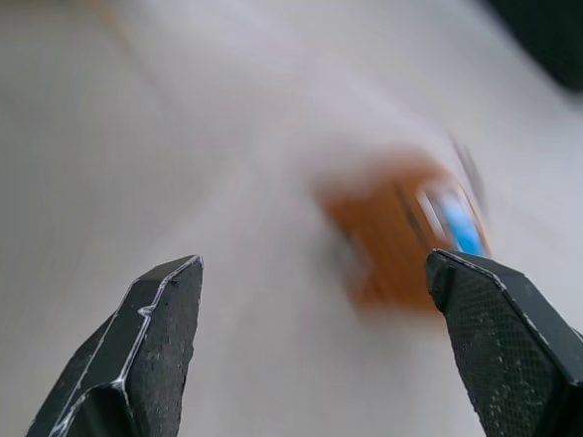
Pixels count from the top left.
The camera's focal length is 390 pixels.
Between pixel column 439, row 293 and pixel column 114, row 364, the nearer to the camera turns out to be pixel column 114, row 364.
Pixel column 183, row 316 and pixel column 68, row 381 are 30 millimeters apart.
Going straight from pixel column 439, row 293 to pixel column 114, row 364 covers 77 millimeters.
Pixel column 450, row 287 and pixel column 510, row 375 sit about 27 millimeters from each other.
Pixel column 450, row 287 appears at a camera distance of 94 millimeters.
Pixel column 510, row 375 lies at roughly 70 millimeters from the camera.
The camera depth at pixel column 68, row 381 is 58 millimeters.
Pixel column 183, row 316 lies at roughly 87 millimeters from the camera.
